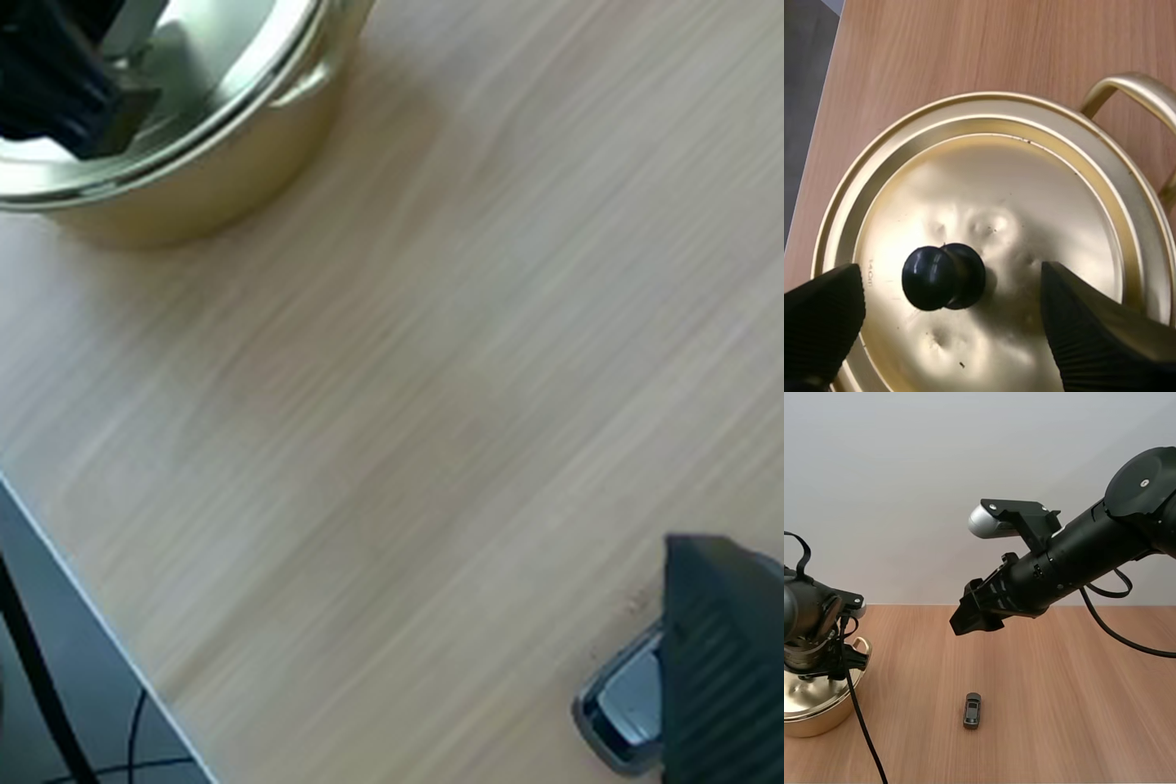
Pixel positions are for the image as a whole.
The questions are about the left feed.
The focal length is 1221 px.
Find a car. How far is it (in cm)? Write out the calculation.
Location: (612, 703)
Edges: (614, 773), (617, 653)
Size in the image = √((617 − 614)² + (773 − 653)²) = 120 px
Real size ≈ 2.9 cm
Depth = focal length × real size / size in the image = 1221 × 2.9 / 120 = 29.5 cm
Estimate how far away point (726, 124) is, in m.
0.394
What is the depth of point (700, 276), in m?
0.372
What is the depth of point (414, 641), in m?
0.343
